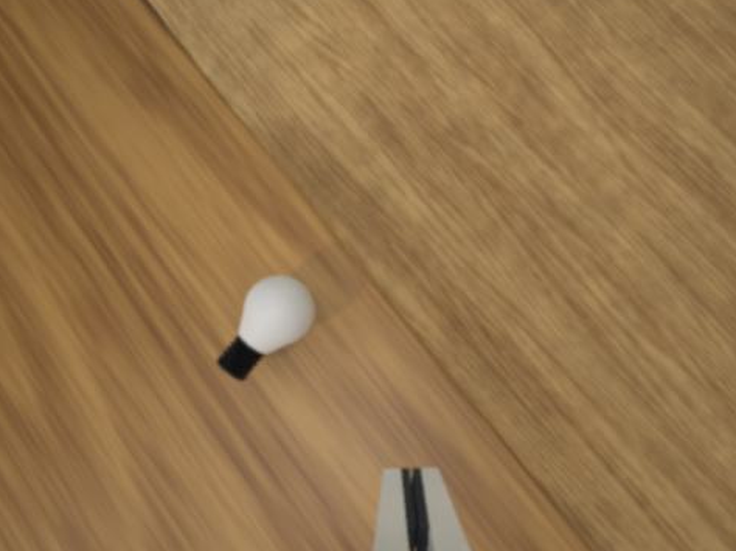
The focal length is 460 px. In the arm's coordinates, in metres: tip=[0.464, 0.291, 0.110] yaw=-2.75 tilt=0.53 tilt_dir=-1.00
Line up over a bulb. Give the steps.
Bulb: at (267, 323)
Where the gripper would land: (413, 446)
Gap right in the picture ≈ -0.051 m
Gap up in the picture ≈ 0.048 m
Picture right, in the arm's axes = (cos(yaw), sin(yaw)) = (cos(-2.75), sin(-2.75)) = (-0.924, -0.382)
Picture up, in the arm's axes = (-sin(yaw), cos(yaw)) = (0.382, -0.924)
Move = gap right · picture right + gap up · picture up = -0.051 · (-0.924, -0.382) + 0.048 · (0.382, -0.924) = (0.065, -0.025) m
New position = tip + move = (0.464, 0.291) + (0.065, -0.025) = (0.529, 0.266) m
Length of the move = √(0.065² + (-0.025)²) = 0.070 m
Already lined up (within 0.02 m)? 0.070 ≥ 0.02, so no
